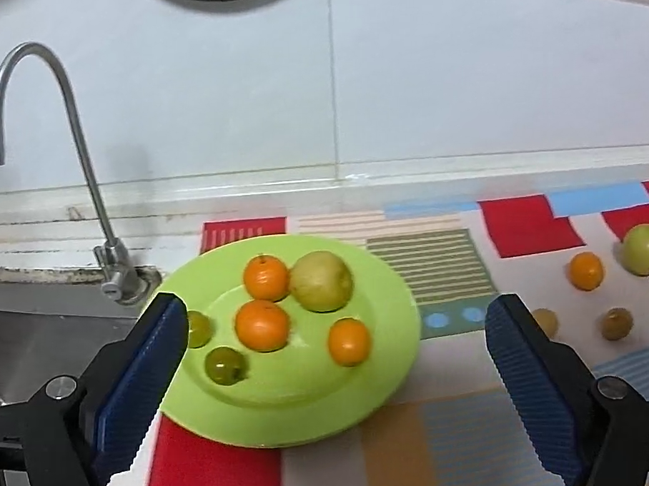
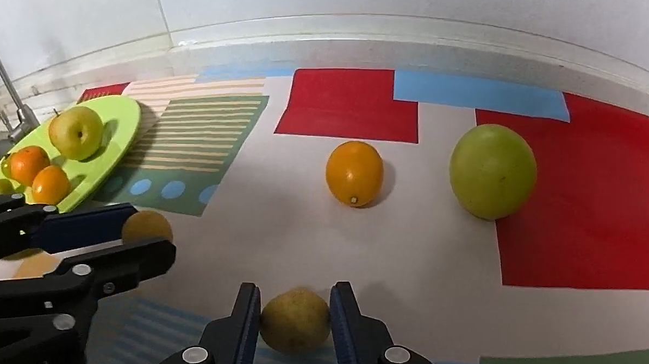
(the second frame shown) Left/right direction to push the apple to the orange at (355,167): right.
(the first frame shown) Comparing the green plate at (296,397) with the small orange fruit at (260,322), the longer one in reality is the green plate.
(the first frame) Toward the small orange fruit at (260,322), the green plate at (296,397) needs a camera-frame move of 2.6cm to the left, 4.6cm up and 2.4cm forward.
